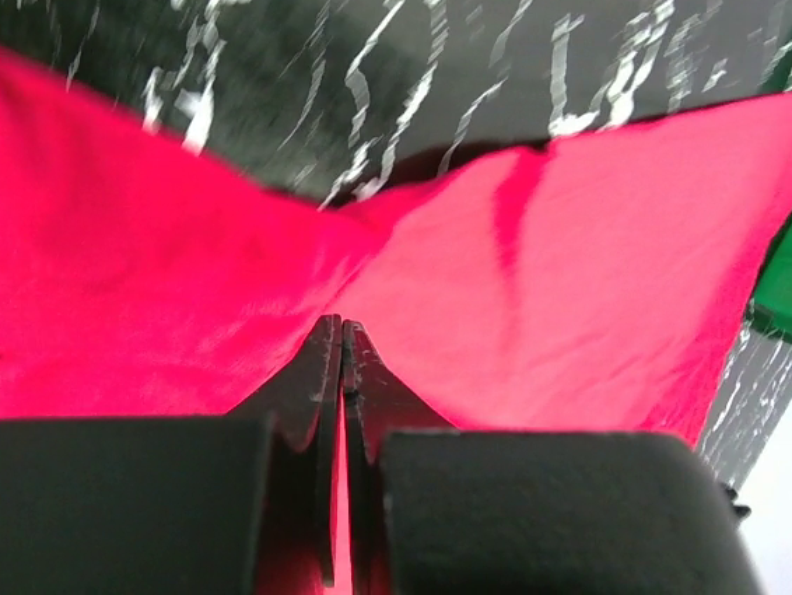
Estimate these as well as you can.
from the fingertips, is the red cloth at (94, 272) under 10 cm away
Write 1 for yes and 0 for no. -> 1
